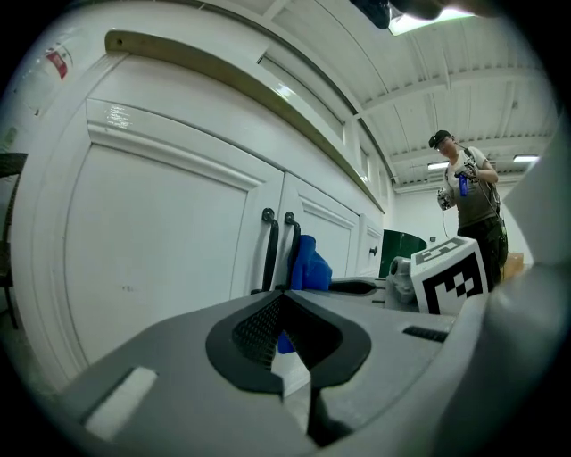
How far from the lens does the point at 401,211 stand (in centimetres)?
319.8

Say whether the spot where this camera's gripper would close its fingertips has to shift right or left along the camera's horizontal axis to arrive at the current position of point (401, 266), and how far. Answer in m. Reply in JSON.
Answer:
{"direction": "right", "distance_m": 0.121}

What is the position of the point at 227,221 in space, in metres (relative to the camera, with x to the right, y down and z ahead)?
(-0.065, -0.005, 0.148)

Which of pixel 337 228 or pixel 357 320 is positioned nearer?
pixel 357 320

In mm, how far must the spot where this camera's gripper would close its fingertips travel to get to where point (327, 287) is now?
77

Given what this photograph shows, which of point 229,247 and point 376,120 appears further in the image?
point 376,120

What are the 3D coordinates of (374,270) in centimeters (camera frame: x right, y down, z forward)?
(37.9, 18.7, 49.6)

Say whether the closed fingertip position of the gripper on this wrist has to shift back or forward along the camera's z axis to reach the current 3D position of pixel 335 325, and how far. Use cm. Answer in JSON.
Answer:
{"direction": "back", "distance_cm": 5.1}

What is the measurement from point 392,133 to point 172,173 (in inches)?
134.79

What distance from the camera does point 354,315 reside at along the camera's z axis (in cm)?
6.7

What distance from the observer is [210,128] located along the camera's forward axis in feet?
0.411

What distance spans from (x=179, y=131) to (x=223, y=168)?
65 mm

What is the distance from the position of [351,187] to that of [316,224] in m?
0.196

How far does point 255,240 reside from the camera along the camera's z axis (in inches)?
6.58

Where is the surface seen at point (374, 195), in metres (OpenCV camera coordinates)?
(0.336, -0.114, 0.447)

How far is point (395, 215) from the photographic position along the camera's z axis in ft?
10.812

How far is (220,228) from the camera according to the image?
0.469 feet

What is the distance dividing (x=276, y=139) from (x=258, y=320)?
223mm

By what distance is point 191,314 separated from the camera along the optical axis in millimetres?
61

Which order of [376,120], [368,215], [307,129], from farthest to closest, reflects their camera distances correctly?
1. [376,120]
2. [368,215]
3. [307,129]

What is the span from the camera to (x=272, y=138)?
0.182 metres

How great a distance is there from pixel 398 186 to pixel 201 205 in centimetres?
482.3

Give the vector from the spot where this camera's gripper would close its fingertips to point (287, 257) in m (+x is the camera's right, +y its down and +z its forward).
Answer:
(-0.004, -0.007, 0.087)

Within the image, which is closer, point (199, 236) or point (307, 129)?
point (199, 236)

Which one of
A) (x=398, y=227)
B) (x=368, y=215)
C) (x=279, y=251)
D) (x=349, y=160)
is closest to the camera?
(x=279, y=251)

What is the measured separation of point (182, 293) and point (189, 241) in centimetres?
5.6

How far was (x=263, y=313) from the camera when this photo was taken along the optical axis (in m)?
0.077
